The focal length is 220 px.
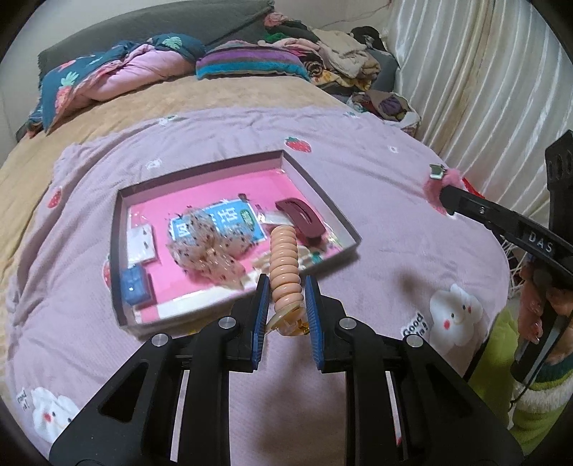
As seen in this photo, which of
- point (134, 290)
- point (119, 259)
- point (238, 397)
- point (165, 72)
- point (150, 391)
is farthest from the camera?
point (165, 72)

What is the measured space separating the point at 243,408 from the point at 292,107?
0.78 meters

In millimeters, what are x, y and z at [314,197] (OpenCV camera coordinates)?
(45, -50, 347)

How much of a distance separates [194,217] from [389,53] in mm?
2132

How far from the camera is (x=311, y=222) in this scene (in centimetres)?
28.8

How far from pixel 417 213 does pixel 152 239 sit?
46.3 centimetres

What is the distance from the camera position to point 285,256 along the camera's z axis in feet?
0.45

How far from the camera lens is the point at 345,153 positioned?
0.47 meters

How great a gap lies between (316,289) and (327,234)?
0.722 ft

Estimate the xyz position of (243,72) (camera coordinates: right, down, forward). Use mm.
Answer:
(-219, -793, 909)

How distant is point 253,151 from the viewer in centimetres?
42.7

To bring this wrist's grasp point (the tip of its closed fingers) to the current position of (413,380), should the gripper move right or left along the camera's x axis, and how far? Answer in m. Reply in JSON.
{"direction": "right", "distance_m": 0.039}

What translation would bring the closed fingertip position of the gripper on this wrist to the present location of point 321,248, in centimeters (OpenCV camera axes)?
(4.9, -0.7, 17.1)

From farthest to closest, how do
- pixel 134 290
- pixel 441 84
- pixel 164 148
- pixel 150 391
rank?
pixel 441 84
pixel 164 148
pixel 134 290
pixel 150 391

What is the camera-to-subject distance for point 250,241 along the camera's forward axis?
29.2 centimetres

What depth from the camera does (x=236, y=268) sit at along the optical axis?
241mm

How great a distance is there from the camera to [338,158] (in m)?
0.45

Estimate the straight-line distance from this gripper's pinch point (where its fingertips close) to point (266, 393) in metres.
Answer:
0.14

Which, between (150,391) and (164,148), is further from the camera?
(164,148)

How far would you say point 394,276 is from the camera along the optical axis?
0.28 metres

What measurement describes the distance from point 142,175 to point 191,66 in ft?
3.22

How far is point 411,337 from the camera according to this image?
0.214ft

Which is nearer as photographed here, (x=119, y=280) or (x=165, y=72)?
(x=119, y=280)

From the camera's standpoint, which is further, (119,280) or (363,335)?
(119,280)

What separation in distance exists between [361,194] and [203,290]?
310mm

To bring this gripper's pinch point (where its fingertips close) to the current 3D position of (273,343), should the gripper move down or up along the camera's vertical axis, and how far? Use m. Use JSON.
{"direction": "down", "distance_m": 0.088}

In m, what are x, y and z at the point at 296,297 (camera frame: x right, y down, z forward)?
(0.006, 0.037, 0.116)
